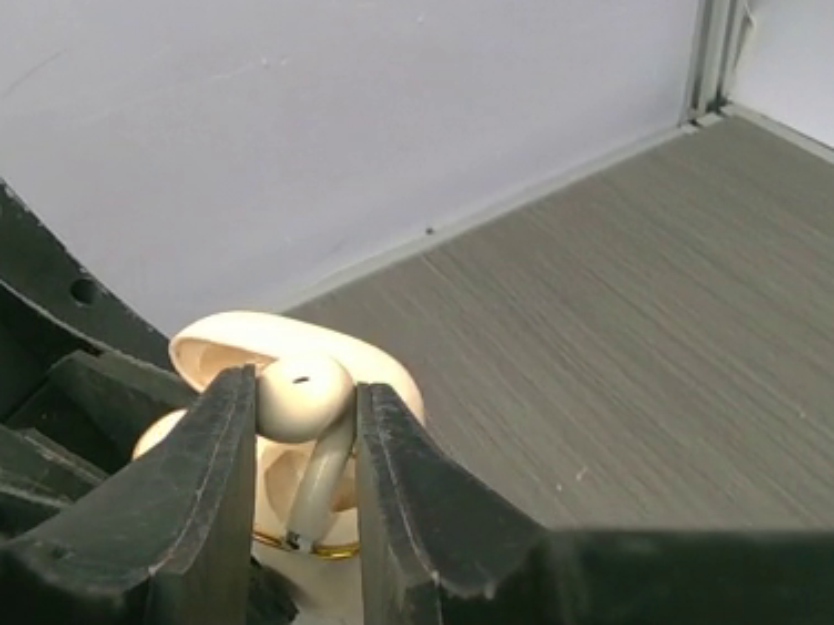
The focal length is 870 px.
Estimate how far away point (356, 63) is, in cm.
67.0
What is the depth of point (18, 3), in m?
0.541
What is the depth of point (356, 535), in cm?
15.3
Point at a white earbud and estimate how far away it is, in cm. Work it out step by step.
Location: (304, 391)
Opposite edges: (307, 355), (307, 550)
Size in the image = 550 − 355 = 195 px
Actual size ≈ 3.5 cm
Distance = focal length × actual size / size in the image = 870 × 3.5 / 195 = 15.6 cm
